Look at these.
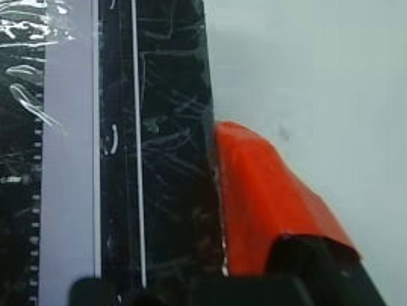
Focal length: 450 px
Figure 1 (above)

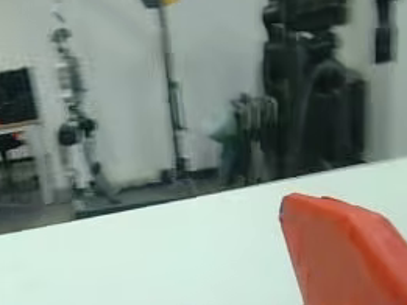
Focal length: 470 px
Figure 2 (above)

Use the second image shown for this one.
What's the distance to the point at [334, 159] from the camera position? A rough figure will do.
Estimated at 2.18 m.
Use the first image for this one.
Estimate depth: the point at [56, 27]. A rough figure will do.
The depth is 0.11 m.
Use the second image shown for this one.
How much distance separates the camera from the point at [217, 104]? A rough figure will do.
Maybe 3.57 m.
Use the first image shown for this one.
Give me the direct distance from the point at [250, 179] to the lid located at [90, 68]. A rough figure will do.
~0.05 m
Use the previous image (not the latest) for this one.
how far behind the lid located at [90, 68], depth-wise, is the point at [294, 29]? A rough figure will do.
0.07 m more distance.
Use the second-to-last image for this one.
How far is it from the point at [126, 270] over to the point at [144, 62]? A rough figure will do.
Roughly 0.05 m in a straight line.
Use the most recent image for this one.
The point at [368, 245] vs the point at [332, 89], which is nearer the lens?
The point at [368, 245] is nearer the lens.
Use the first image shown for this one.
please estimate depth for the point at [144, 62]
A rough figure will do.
The point at [144, 62] sits about 0.11 m away.
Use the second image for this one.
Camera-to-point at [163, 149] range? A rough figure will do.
Depth: 3.53 m.
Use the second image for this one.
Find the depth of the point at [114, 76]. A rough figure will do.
3.43 m, roughly.
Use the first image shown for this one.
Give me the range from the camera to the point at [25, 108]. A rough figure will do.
Close to 0.11 m.
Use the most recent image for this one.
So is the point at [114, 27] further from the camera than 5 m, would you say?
no
